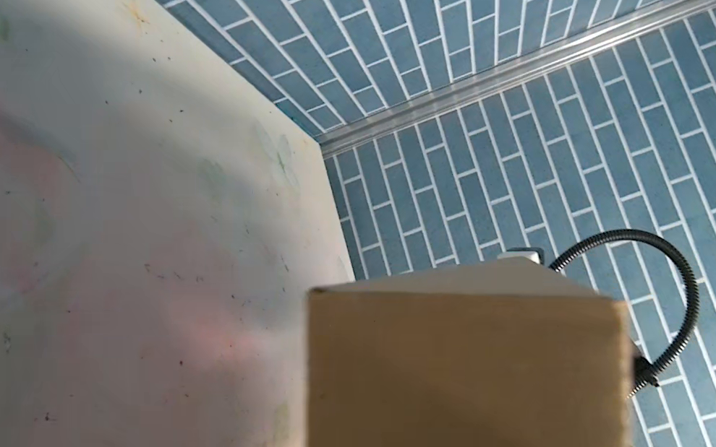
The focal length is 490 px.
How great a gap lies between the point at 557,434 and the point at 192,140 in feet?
1.403

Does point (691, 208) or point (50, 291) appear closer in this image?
point (50, 291)

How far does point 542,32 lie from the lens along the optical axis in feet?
2.536

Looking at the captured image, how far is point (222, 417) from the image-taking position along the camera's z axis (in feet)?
1.189

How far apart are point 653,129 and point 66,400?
2.803 feet

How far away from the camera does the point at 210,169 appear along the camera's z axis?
1.525 feet

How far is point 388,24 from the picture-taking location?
65.0 centimetres

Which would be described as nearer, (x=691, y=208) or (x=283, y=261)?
(x=283, y=261)

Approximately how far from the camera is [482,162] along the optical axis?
2.787 feet

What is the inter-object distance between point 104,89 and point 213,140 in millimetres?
132

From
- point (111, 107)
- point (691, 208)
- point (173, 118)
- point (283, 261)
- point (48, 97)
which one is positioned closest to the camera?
point (48, 97)

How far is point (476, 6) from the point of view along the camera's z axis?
0.658 m

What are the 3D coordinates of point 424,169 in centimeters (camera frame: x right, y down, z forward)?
(12.4, -8.9, 87.9)

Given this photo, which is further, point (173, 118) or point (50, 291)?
point (173, 118)

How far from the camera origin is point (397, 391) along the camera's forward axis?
0.258 feet

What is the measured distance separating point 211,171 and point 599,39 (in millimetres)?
694

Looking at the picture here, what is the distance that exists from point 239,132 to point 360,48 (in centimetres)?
22.8

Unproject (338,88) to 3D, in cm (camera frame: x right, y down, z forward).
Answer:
(-2.7, -19.7, 77.8)

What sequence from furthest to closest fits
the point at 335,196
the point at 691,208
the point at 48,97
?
the point at 335,196 → the point at 691,208 → the point at 48,97

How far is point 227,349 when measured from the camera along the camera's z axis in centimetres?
39.6

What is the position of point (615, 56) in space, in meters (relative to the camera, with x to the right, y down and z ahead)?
(0.450, -0.269, 0.806)

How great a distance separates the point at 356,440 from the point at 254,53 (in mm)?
619

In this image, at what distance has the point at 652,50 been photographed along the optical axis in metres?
0.790
